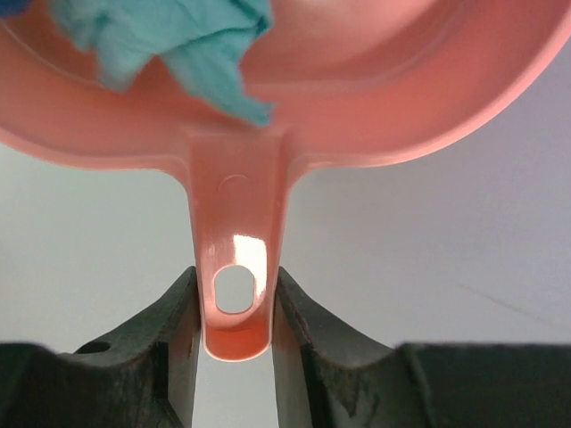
<question>Sweeping your eyes across this photo in one direction, from which side, left or right, should you start so that the pink dustpan is seen before the dustpan handle?</question>
<answer>right</answer>
<question>Which way, leftward or rightward in the camera's view, must the dustpan handle be slid to knock into the pink dustpan?</question>
<answer>rightward</answer>
<question>Using the usual image convention with the origin at the top-left corner, which has a smaller row index: the pink dustpan or the dustpan handle?</question>
<answer>the pink dustpan</answer>
